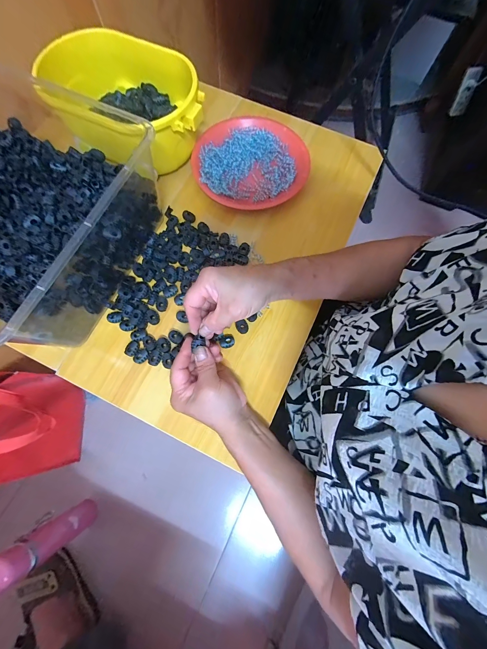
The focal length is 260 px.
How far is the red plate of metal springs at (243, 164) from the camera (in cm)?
45.6
